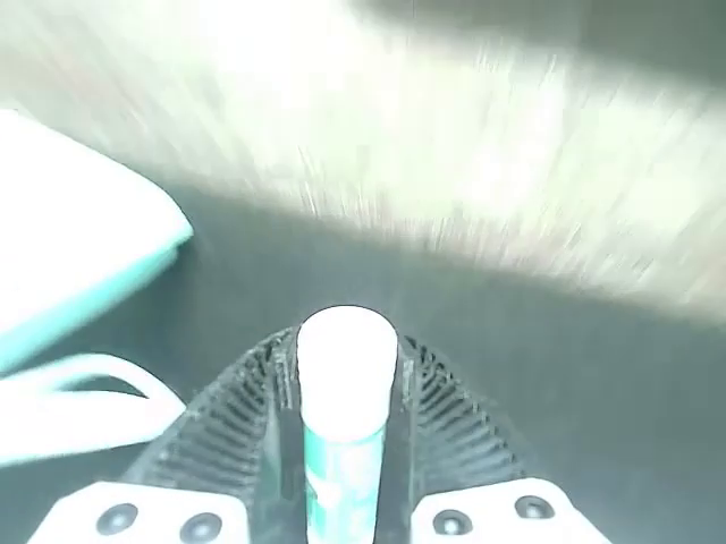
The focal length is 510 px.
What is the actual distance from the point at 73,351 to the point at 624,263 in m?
0.263

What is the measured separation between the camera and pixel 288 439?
4.33 inches

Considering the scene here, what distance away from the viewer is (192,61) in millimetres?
223

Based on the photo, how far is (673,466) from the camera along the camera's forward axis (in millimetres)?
261

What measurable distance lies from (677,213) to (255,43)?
21.7cm

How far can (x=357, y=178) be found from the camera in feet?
0.779

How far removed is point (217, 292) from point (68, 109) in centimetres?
10.1

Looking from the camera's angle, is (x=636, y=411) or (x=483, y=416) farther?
(x=636, y=411)

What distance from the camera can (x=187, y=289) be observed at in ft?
0.770

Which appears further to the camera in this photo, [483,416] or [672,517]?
[672,517]

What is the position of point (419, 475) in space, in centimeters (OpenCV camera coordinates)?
(0.8, 3.6, 9.0)

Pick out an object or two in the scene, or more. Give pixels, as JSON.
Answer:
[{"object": "white-capped teal stick", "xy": [344, 477]}]

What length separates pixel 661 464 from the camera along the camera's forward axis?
0.854 feet

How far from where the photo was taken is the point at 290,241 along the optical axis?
238 mm

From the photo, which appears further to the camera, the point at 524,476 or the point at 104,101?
the point at 104,101

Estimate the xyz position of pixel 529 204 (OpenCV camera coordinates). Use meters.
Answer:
(0.074, -0.033, 0.247)

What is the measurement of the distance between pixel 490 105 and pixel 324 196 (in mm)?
88

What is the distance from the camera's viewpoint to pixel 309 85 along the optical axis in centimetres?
23.0
